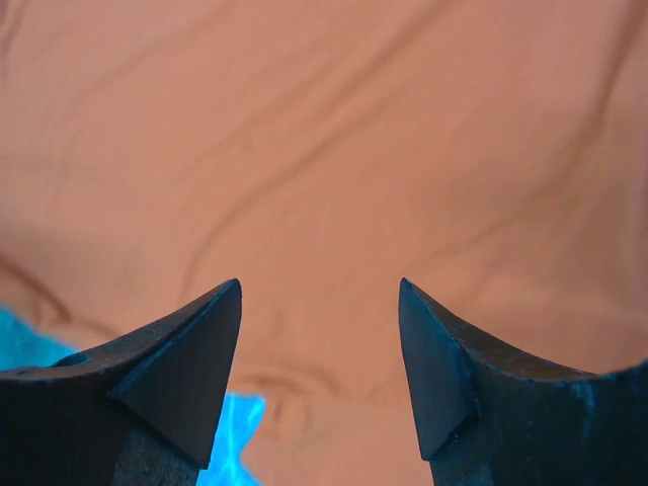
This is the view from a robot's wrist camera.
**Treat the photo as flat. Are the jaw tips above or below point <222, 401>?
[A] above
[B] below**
A

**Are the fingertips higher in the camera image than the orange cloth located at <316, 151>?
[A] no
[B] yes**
A

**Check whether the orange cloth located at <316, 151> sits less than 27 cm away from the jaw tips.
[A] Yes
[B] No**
A

